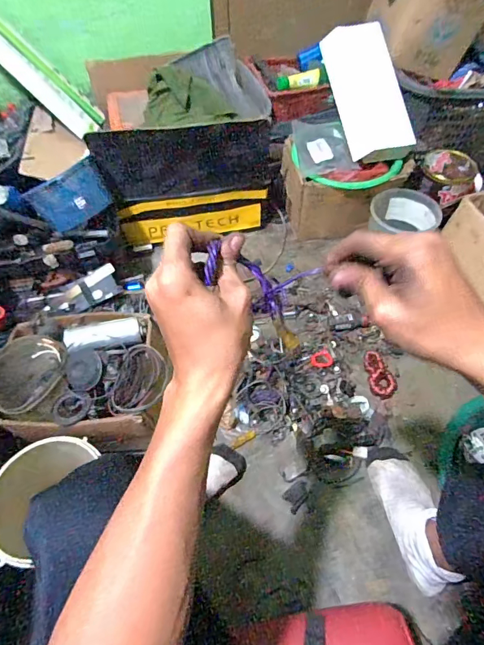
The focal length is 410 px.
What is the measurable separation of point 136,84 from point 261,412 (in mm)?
985

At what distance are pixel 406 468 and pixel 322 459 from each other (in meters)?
0.159

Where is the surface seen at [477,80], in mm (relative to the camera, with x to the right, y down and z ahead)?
(638, -651, 1108)

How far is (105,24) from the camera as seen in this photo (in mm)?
1081

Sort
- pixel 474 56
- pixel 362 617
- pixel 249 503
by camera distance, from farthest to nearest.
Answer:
pixel 474 56 → pixel 249 503 → pixel 362 617

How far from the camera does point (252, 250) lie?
1168mm

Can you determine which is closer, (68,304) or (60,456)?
(60,456)

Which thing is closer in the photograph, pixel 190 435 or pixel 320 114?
pixel 190 435

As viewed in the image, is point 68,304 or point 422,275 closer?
point 422,275

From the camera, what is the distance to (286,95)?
107.1cm

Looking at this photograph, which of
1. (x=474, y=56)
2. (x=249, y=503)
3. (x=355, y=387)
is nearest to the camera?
(x=249, y=503)

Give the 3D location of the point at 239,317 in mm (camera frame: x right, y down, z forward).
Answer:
(-1, -3, 290)

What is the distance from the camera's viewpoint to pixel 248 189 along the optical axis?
3.712 ft

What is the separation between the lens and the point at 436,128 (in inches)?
43.99

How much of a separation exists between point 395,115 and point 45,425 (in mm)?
1042

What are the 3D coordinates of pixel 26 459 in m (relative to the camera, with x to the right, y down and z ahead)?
(-0.331, 0.212, 0.630)

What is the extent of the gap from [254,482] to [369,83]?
3.246 feet

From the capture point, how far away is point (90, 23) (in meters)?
1.073

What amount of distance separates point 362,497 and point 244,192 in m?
0.816

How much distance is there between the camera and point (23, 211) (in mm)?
859

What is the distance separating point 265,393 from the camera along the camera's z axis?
2.803ft

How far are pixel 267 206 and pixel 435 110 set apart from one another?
506mm

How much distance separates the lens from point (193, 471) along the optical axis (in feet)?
0.906
